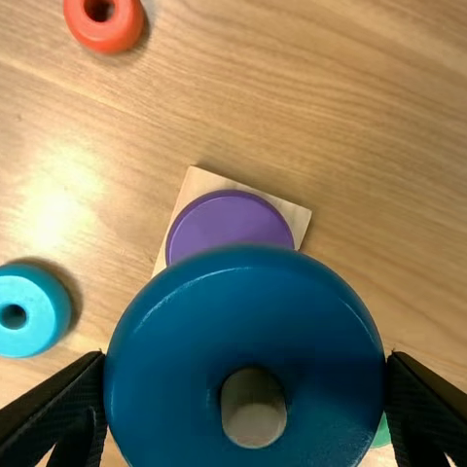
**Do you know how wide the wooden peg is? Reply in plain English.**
The physical width of the wooden peg comes out to 0.5 in.

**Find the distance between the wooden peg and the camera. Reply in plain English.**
From the look of it, the wooden peg is 2.9 in from the camera.

